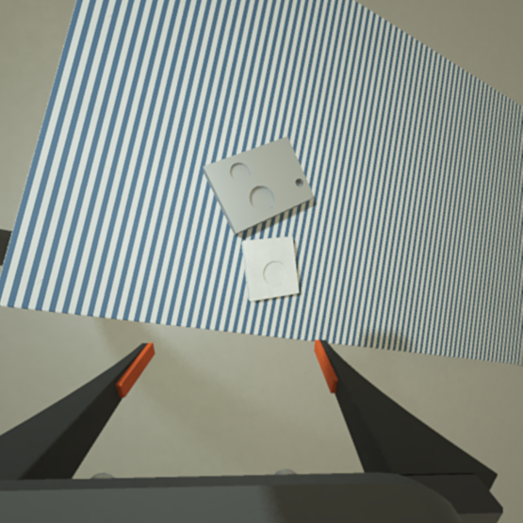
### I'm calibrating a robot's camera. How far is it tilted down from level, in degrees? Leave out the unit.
75

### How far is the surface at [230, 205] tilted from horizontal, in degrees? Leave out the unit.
1

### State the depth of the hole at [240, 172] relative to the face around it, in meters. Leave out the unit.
0.004

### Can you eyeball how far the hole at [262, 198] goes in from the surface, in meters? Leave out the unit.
0.006

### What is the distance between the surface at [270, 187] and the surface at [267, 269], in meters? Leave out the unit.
0.117

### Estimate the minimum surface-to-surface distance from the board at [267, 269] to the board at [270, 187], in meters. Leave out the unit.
0.013

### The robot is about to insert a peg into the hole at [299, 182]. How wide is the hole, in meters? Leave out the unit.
0.013

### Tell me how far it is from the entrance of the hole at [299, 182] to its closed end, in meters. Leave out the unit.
0.011

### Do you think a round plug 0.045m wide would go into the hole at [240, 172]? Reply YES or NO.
NO.

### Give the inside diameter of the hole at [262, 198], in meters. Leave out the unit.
0.037

